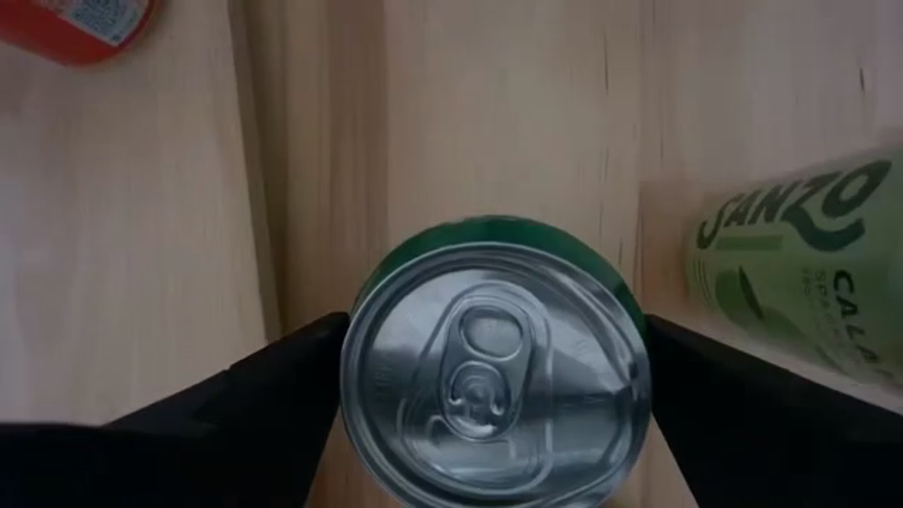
how far from the red can at (x=79, y=33) are the gripper tips right now
Reply in plain English.
=> Straight-line range from the fingertips to the red can at (x=79, y=33): 17 centimeters.
How long is a straight line from the fingertips to the green can at (x=795, y=261)? Reply in plain English.
=> Straight-line range from the fingertips to the green can at (x=795, y=261): 8 centimeters.
